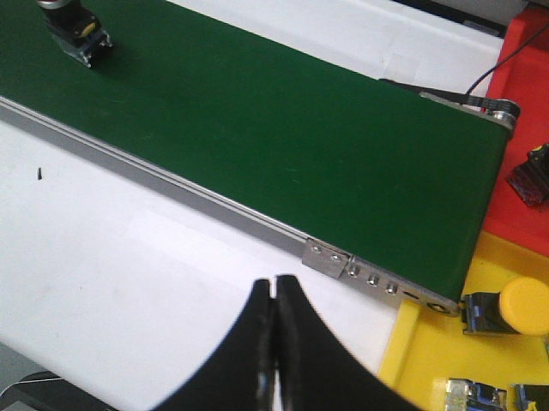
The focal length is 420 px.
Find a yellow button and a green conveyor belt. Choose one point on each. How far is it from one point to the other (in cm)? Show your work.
Yellow button: at (525, 295), depth ≈ 27.5 cm
Green conveyor belt: at (380, 170), depth ≈ 32.0 cm
Gap in the image plane ≈ 11.8 cm
Depth gap = 32.0 − 27.5 = 4.5 cm
Straight-line distance = √(gap in the image plane² + depth gap²) = √(11.8² + 4.5²) = 12.6 cm
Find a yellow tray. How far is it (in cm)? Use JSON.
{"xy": [430, 351], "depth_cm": 33.4}
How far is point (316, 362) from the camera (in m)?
0.074
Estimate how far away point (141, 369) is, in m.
0.335
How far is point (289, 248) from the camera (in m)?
0.360
